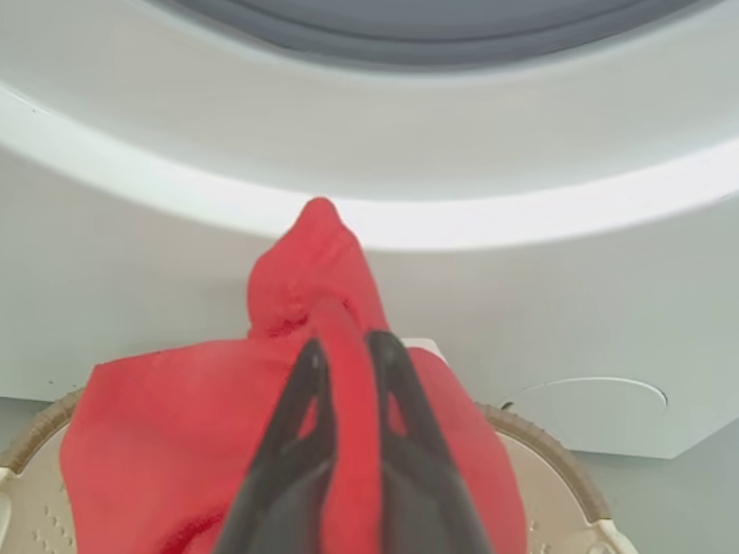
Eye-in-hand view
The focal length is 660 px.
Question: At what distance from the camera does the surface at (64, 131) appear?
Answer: 0.274m.

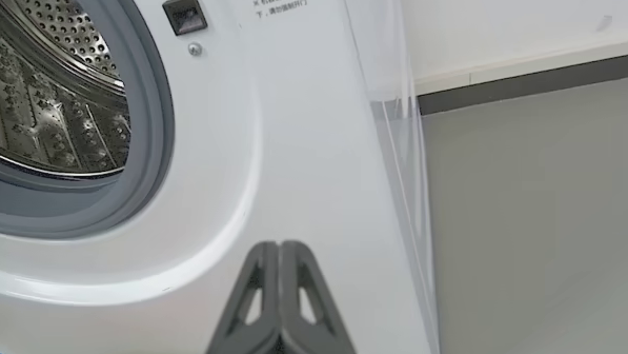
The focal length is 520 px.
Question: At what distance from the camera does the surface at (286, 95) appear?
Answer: 0.337m.

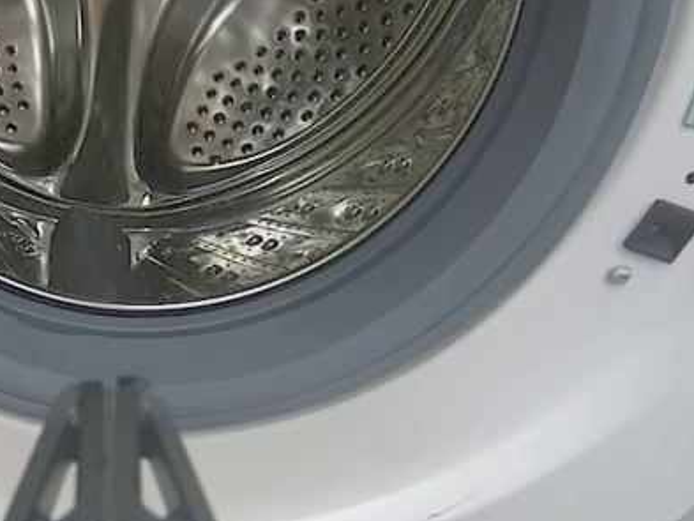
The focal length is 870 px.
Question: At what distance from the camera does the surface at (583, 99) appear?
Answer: 0.347m.

